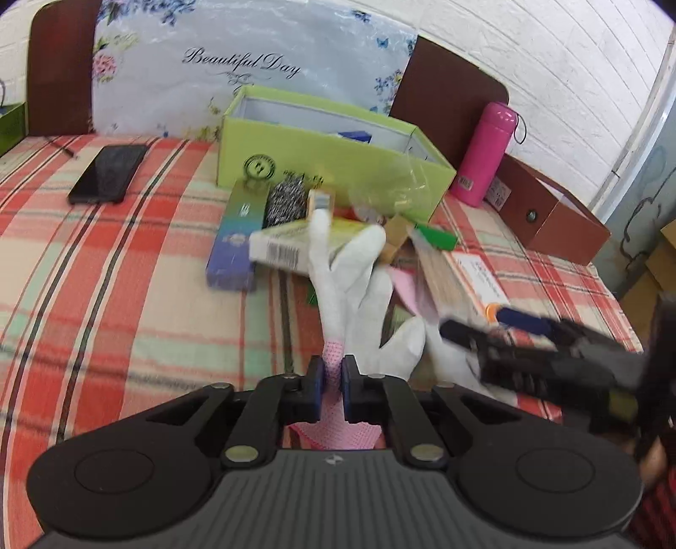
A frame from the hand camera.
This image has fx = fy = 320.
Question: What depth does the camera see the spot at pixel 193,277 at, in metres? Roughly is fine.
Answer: I'd say 0.24 metres.

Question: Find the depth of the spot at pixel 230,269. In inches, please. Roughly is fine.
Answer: 9 inches.

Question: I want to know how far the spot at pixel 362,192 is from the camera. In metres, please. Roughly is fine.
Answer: The depth is 0.36 metres.

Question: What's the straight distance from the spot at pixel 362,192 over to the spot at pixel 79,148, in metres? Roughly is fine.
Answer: Roughly 0.42 metres in a straight line.

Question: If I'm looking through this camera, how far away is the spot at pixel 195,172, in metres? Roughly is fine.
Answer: The depth is 0.34 metres.

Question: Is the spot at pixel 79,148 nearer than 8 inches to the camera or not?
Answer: nope

